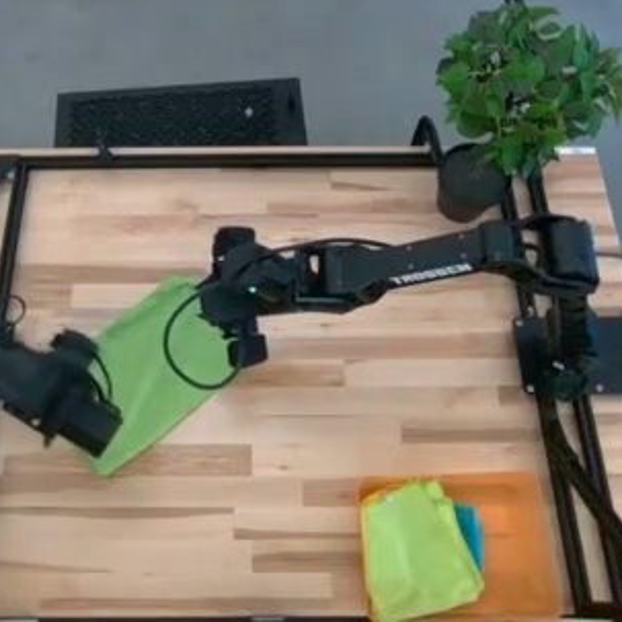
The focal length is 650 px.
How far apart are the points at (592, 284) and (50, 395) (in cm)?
59.4
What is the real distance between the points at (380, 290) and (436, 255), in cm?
8.3
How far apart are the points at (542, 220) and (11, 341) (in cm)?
68.3
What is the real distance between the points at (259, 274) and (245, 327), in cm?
16.5
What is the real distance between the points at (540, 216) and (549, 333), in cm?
26.3
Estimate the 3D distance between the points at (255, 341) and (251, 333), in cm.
1.3
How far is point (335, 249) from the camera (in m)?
0.787
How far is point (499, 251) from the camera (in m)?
0.682
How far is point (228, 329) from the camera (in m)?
0.826
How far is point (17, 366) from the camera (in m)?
0.699
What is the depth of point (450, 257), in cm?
71.0
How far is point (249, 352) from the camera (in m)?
0.884
